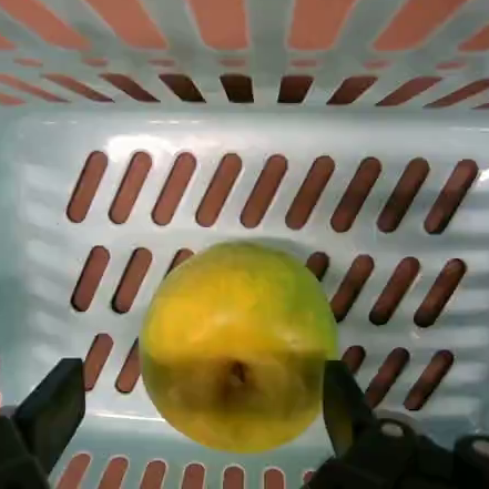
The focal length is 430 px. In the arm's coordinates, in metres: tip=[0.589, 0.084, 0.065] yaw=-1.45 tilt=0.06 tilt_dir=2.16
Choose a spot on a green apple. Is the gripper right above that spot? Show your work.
Green apple: pixel (238, 346)
Going straight down, the gripper lands at: (206, 368)
Offset right in the image ≈ 0.012 m
Offset up in the image ≈ 0.011 m
Image right, in the arm's axes = (cos(yaw), sin(yaw)) = (cos(-1.45), sin(-1.45)) = (0.121, -0.993)
Image up, in the arm's axes = (-sin(yaw), cos(yaw)) = (0.993, 0.121)
Move = offset right * image right + offset up * image up = 0.012 * (0.121, -0.993) + 0.011 * (0.993, 0.121) = (0.012, -0.011) m
Target = tip + move = (0.589, 0.084) + (0.012, -0.011) = (0.601, 0.073) m
Length of the move = sqrt(0.012^2 + (-0.011)^2) = 0.016 m
Lined up (within 0.02 m)? 0.016 < 0.02, so yes
